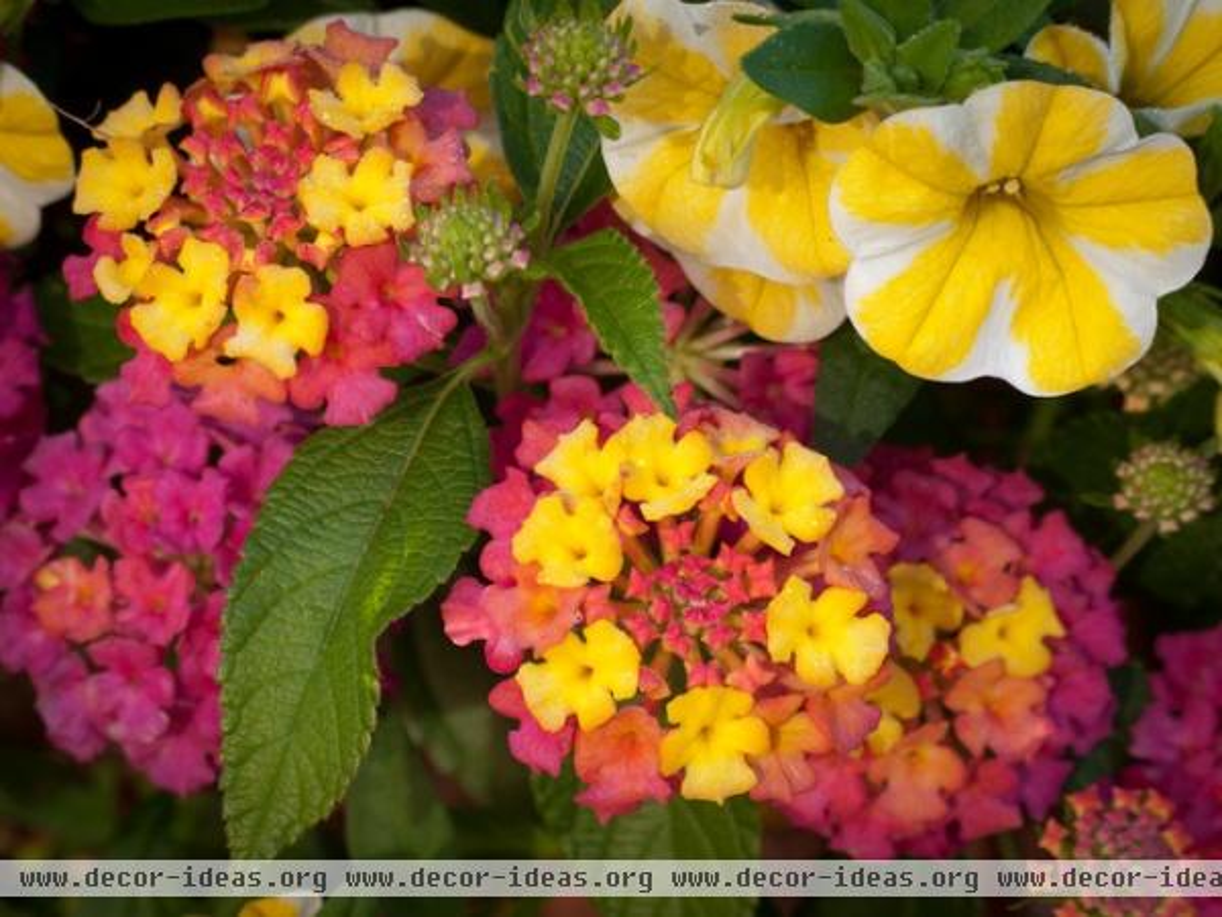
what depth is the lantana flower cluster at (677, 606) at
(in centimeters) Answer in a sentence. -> The depth at the lantana flower cluster at (677, 606) is 20.5 cm.
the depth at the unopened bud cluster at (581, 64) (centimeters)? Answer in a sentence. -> Seen from the camera, the unopened bud cluster at (581, 64) lies at a depth of 19.9 cm.
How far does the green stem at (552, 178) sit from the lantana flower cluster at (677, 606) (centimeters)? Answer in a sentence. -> The Euclidean distance from the lantana flower cluster at (677, 606) to the green stem at (552, 178) measures 4.0 cm.
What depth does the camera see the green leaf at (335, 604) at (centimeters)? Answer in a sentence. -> Relative to the camera, the green leaf at (335, 604) sits at a depth of 21.2 cm.
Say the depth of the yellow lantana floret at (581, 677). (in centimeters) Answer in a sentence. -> From the lens, the yellow lantana floret at (581, 677) is about 20.4 cm away.
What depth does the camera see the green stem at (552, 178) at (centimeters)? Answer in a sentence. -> Along the camera's viewing axis, the green stem at (552, 178) is 21.4 cm out.
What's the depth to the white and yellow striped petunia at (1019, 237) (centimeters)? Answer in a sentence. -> The distance from the camera to the white and yellow striped petunia at (1019, 237) comes out to 20.5 cm.
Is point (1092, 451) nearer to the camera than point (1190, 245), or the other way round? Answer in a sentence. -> Between point (1092, 451) and point (1190, 245), the nearer to the camera turns out to be point (1190, 245).
